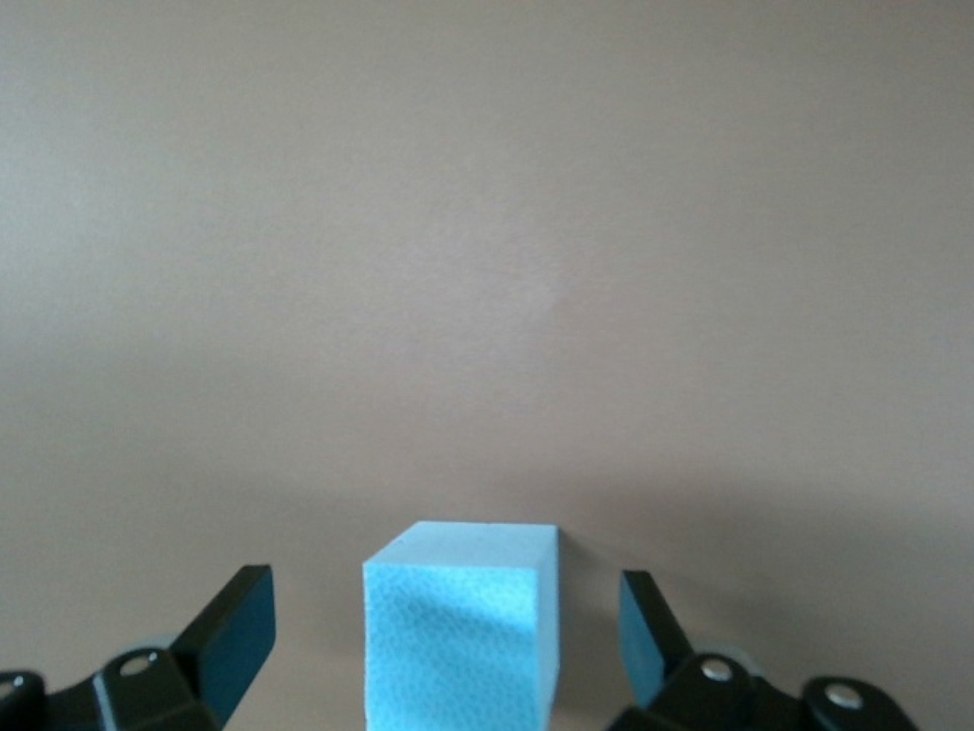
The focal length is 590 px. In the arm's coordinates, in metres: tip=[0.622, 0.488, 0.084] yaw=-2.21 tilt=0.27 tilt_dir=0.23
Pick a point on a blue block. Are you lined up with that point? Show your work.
Blue block: at (461, 594)
Where the gripper would land: (478, 552)
Gap right in the picture ≈ -0.004 m
Gap up in the picture ≈ -0.012 m
Picture right, in the arm's axes = (cos(yaw), sin(yaw)) = (cos(-2.21), sin(-2.21)) = (-0.597, -0.803)
Picture up, in the arm's axes = (-sin(yaw), cos(yaw)) = (0.803, -0.597)
Move = gap right · picture right + gap up · picture up = -0.004 · (-0.597, -0.803) + (-0.012) · (0.803, -0.597) = (-0.007, 0.010) m
Goal = tip + move = (0.622, 0.488) + (-0.007, 0.010) = (0.615, 0.498) m
Distance to move = √((-0.007)² + 0.010²) = 0.012 m
Lined up (within 0.02 m)? 0.012 < 0.02, so yes
